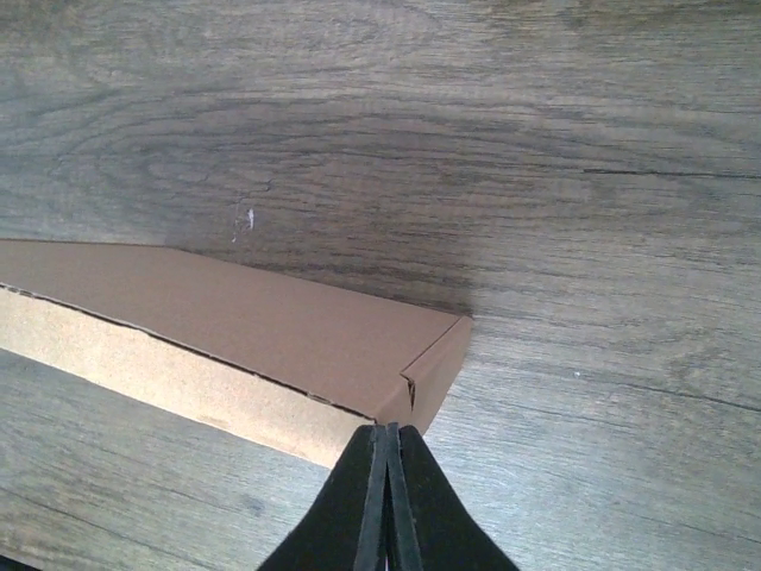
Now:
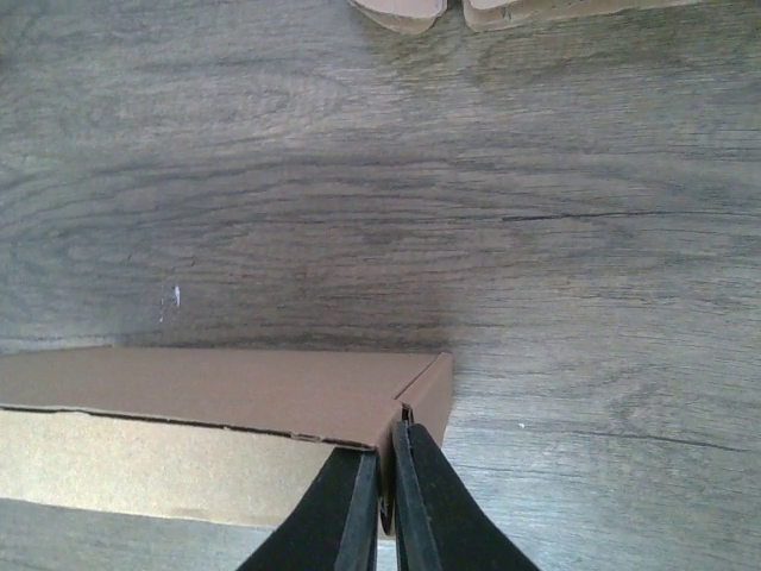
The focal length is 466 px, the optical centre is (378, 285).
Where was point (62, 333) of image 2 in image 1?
[139, 245]
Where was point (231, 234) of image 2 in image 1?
[308, 163]
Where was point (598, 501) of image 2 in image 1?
[644, 452]
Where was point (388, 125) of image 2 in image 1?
[476, 65]
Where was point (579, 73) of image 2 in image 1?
[689, 21]
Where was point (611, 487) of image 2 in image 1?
[659, 440]
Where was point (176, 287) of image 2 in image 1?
[250, 210]
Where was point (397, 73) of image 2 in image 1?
[492, 10]
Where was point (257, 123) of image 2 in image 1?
[342, 52]
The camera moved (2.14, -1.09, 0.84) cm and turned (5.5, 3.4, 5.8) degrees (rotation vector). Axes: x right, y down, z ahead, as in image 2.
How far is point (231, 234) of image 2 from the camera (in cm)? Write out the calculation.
Match in image 1: (308, 163)
Lens distortion: small
With the camera's turn undone = (308, 163) rotated by (-5.5, -3.4, -5.8) degrees = (271, 218)
Shift in x = 271 - 231 = 40 px
Pixels from centre = 271 - 378 = -107 px
Depth = (focal length × move right - pixels from centre × move ahead) / shift = (466 × 2.14 - (-107) × 0.84) / 40 = (997.24 - (-89.88)) / 40 = 1087.12 / 40 = 27.2 cm
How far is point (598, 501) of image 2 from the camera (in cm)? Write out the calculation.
Match in image 1: (644, 452)
Lens distortion: small
With the camera's turn undone = (644, 452) rotated by (-5.5, -3.4, -5.8) degrees = (635, 471)
Shift in x = 635 - 598 = 37 px
Pixels from centre = 635 - 378 = 257 px
Depth = (focal length × move right - pixels from centre × move ahead) / shift = (466 × 2.14 - 257 × 0.84) / 37 = (997.24 - 215.88) / 37 = 781.36 / 37 = 21.1 cm
